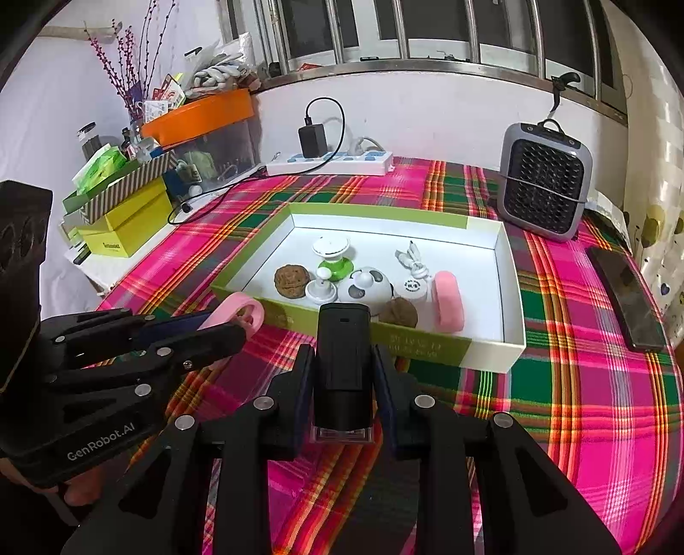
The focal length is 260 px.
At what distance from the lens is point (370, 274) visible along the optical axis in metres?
0.210

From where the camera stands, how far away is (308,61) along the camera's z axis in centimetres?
49.5

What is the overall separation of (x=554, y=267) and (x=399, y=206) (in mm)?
214

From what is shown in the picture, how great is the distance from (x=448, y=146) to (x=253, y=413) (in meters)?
0.553

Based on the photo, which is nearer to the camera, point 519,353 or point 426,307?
point 519,353

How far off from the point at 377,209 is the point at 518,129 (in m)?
0.199

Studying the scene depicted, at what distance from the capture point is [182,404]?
0.538ft

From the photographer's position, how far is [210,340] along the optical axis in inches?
4.59

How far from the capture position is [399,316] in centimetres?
17.5

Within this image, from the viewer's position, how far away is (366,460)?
0.129 meters

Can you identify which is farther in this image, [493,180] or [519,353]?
[493,180]

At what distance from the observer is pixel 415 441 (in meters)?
0.066

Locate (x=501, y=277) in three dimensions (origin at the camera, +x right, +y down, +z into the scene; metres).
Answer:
(0.147, -0.008, 0.207)

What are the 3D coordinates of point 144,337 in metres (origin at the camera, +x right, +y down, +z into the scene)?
(-0.109, 0.028, 0.115)

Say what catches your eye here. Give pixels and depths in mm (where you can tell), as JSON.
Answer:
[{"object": "black phone", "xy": [626, 294]}, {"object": "pink case", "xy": [448, 301], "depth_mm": 178}, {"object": "orange-lidded bin", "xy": [200, 119], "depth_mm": 394}]

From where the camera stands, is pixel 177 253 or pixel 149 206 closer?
pixel 177 253

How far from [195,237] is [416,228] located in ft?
1.041

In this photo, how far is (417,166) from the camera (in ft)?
1.490
